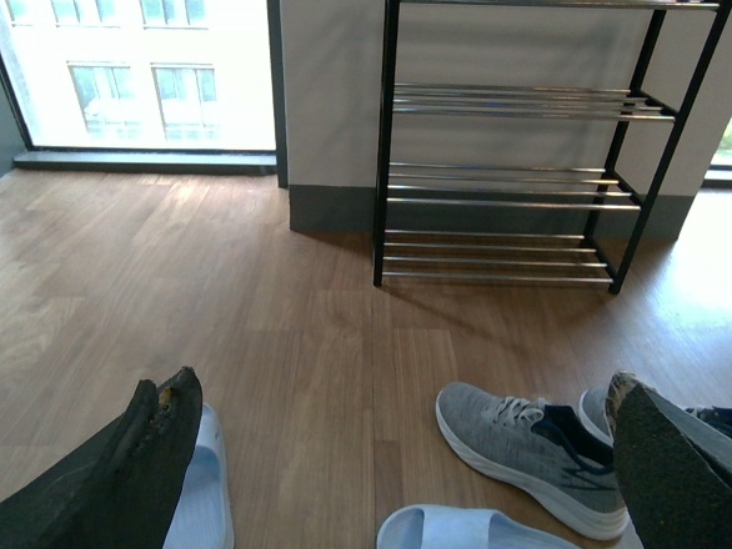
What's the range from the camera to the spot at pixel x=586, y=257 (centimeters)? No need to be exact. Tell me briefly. That's 109 centimeters.
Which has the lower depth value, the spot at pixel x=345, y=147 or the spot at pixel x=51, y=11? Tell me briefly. It's the spot at pixel x=345, y=147.
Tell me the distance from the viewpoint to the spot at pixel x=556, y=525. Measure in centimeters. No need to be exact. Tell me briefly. Looks like 58 centimeters.
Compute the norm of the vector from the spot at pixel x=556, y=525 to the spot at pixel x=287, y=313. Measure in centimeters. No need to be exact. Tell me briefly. That's roughly 53 centimeters.
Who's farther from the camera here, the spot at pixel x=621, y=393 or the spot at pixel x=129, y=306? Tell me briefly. The spot at pixel x=129, y=306 is further away.
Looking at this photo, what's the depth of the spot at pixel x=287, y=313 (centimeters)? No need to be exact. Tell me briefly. The spot at pixel x=287, y=313 sits about 89 centimeters away.
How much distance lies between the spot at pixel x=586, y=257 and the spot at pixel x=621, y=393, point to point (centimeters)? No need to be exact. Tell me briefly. Estimated: 109 centimeters.
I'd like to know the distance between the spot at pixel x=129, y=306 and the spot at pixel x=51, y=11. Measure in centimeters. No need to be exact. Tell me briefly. My estimate is 134 centimeters.
